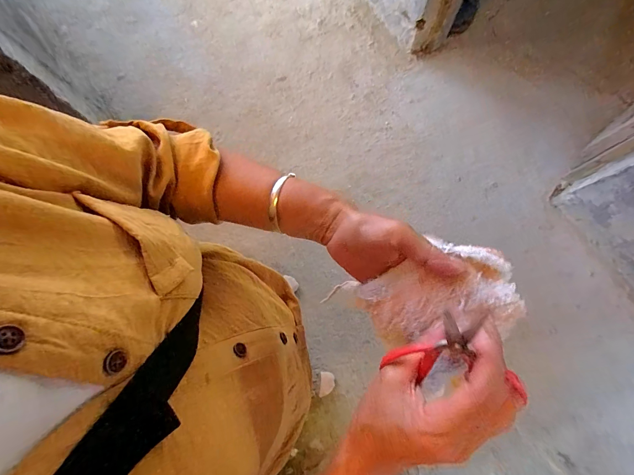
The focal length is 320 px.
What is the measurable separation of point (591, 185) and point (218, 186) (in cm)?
135.0

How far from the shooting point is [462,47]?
1.564 meters

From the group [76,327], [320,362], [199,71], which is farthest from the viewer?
[199,71]

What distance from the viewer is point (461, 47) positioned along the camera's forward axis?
5.125 ft

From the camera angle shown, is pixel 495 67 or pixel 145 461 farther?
pixel 495 67

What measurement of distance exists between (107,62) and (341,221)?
1579 mm

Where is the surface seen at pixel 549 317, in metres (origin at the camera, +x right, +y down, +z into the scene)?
(0.957, 0.332, 1.338)

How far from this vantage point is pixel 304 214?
0.300 m

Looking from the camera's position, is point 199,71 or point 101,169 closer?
point 101,169

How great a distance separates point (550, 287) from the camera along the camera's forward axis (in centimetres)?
130.7

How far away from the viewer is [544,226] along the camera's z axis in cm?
127.7

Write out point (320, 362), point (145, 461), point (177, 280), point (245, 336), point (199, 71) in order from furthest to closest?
point (199, 71) > point (320, 362) > point (245, 336) > point (177, 280) > point (145, 461)

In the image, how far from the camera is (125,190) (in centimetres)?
26.1

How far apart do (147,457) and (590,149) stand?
1637 millimetres

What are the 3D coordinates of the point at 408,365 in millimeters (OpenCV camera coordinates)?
(65, 91, 229)

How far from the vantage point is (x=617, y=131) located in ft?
3.855

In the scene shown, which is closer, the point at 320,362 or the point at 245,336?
the point at 245,336

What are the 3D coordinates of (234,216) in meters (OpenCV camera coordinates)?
(-0.085, -0.022, 0.331)

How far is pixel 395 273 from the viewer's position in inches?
10.80

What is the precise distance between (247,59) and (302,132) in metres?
0.449

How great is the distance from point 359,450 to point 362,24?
5.566 feet

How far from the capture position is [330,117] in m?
1.387

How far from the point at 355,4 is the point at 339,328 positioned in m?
1.433
